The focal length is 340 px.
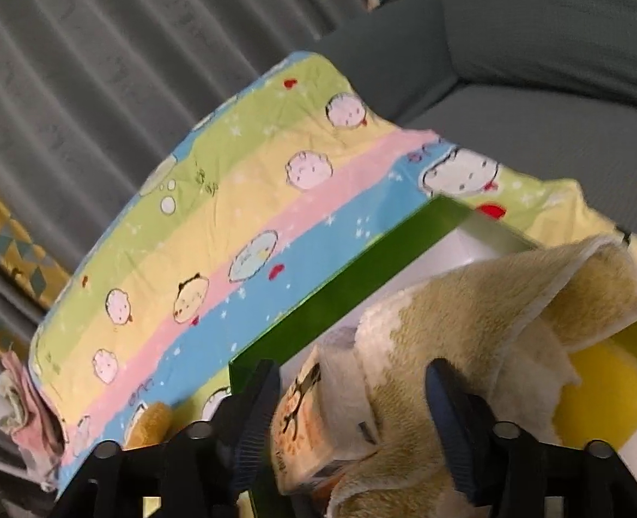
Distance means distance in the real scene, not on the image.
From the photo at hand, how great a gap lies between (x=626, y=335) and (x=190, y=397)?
42.5 centimetres

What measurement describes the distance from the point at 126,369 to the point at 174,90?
763 mm

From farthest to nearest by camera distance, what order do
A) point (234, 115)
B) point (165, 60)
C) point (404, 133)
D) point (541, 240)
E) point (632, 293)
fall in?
1. point (165, 60)
2. point (234, 115)
3. point (404, 133)
4. point (541, 240)
5. point (632, 293)

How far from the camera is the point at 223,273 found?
53.0 cm

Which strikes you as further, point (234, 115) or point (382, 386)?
point (234, 115)

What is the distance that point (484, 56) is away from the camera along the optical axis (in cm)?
45.5

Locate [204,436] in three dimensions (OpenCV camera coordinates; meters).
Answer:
(-0.030, 0.044, 0.074)

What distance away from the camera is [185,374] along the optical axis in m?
0.407

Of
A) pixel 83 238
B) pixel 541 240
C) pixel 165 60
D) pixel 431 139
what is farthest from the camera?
pixel 83 238

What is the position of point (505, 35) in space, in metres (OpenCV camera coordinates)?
(0.283, -0.365, 0.389)

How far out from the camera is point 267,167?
560mm

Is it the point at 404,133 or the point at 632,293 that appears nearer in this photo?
the point at 632,293

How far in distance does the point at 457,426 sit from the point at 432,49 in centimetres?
71.1

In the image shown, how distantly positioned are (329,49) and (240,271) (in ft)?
1.455

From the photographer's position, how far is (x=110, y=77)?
2.487ft

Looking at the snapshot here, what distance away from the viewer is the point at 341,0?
89.4cm

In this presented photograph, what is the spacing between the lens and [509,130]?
38.0 cm

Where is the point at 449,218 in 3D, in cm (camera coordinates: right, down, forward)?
(9.5, -3.1, 23.3)

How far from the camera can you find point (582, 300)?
0.108 m

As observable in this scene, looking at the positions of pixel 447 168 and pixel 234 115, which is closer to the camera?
pixel 447 168

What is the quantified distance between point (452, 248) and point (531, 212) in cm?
8.7

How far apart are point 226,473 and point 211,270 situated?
1.752ft

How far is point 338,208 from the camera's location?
452mm
